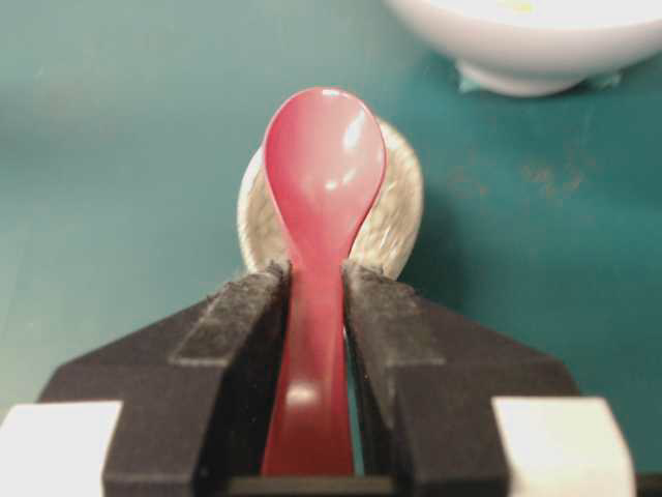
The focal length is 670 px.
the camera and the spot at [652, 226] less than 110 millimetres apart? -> No
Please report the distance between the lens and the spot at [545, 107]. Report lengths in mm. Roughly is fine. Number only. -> 279
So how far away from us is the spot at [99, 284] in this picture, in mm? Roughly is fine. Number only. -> 248
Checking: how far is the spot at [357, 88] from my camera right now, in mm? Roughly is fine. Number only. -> 293
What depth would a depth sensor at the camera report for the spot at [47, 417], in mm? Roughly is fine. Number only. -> 77
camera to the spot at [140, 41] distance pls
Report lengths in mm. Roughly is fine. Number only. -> 321
